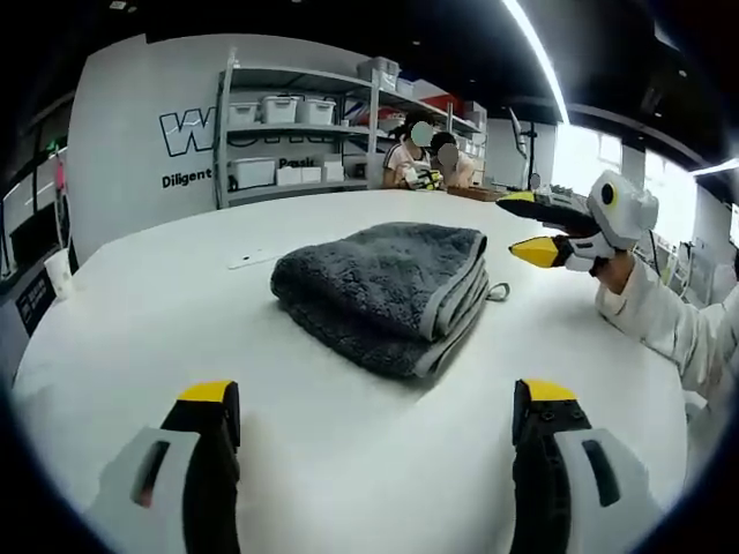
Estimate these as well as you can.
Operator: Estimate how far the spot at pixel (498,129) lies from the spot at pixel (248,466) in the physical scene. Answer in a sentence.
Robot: That's roughly 687.2 centimetres.
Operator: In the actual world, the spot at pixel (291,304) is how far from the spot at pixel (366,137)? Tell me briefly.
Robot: ~321.3 centimetres
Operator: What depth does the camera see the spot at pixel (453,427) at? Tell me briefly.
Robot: 11.9 centimetres.
